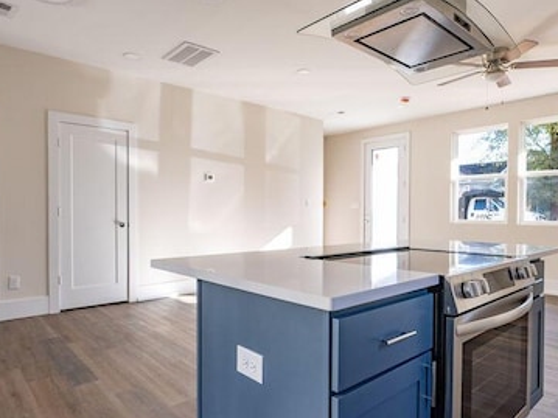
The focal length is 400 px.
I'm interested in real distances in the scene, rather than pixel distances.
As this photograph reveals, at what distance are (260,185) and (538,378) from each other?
4583mm

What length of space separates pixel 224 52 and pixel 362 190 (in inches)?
171

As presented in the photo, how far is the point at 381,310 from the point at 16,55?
4.49 meters

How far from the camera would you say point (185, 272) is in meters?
1.30

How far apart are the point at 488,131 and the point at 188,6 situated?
4641 mm

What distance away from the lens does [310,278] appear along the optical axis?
1111mm

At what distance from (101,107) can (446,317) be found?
442cm

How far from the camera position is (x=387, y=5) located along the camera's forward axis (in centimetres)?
151

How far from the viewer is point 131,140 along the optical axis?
479 centimetres

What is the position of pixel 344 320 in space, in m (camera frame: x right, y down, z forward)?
(0.16, 0.27, 0.96)

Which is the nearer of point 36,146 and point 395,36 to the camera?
point 395,36

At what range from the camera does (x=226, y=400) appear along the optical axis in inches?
50.8

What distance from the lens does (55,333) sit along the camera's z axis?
143 inches

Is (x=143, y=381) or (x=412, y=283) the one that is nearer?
(x=412, y=283)

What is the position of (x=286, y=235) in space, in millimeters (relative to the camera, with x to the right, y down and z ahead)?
(154, 423, 6364)

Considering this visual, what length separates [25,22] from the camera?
352 centimetres

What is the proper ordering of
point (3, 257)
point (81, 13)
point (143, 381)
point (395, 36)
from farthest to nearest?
point (3, 257) → point (81, 13) → point (143, 381) → point (395, 36)

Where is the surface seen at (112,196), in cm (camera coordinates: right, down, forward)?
(-183, -13, 466)

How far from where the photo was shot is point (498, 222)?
18.2 feet

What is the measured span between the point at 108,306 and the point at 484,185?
208 inches

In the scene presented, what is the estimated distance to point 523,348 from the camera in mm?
1679

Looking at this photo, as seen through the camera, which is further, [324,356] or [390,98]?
[390,98]

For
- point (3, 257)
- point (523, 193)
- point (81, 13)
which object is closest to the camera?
point (81, 13)
